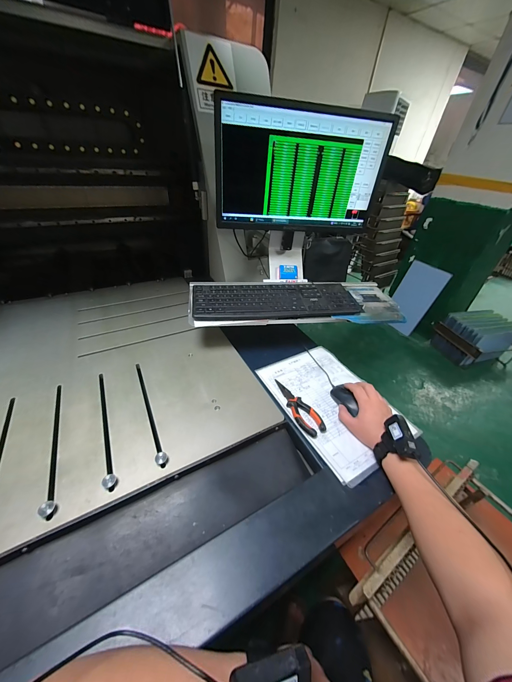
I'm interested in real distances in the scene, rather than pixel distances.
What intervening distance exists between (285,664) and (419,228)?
105.94 inches

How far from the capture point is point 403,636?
20.89 inches

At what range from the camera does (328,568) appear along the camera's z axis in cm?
74.7

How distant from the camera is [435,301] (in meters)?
2.145

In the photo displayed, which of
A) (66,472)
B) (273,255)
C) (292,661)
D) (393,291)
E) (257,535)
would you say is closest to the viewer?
(292,661)

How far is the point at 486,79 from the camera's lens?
153.5cm

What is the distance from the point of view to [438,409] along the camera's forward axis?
1.672 m

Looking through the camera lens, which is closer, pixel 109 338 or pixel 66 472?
pixel 66 472

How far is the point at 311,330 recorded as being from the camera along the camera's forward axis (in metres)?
2.302

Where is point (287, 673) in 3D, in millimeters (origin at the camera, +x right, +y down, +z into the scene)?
(28, 298, 220)

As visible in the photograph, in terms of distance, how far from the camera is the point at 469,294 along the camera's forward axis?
209.2cm

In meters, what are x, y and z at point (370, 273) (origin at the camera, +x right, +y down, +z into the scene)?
(1.190, -0.704, 2.540)

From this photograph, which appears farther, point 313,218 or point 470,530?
point 313,218

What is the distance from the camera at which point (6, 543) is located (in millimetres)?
323

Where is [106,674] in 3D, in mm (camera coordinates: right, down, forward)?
(-135, 302, 221)

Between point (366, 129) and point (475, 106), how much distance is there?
6.140 feet

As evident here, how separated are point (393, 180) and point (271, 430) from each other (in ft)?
8.187

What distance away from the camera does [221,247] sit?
897 mm

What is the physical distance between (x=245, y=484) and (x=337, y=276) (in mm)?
2384

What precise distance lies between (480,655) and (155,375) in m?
0.602

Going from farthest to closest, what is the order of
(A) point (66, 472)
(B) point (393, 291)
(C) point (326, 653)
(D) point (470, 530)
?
(B) point (393, 291) → (C) point (326, 653) → (A) point (66, 472) → (D) point (470, 530)

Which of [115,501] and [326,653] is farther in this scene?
[326,653]

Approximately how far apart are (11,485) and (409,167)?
2.821m
